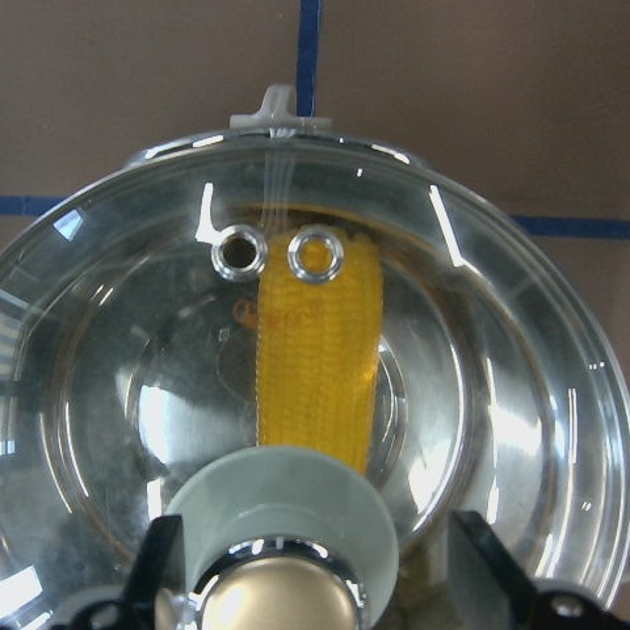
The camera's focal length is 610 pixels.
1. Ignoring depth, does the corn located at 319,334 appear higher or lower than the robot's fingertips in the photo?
higher
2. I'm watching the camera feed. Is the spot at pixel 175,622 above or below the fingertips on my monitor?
below
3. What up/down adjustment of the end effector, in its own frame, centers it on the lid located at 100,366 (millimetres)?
up: 28 mm
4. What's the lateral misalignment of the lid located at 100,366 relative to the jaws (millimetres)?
left: 84 mm
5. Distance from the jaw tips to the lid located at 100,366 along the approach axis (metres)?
approximately 0.101 m
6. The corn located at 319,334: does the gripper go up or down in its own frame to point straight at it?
up
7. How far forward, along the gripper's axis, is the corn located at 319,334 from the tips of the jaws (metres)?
approximately 0.079 m
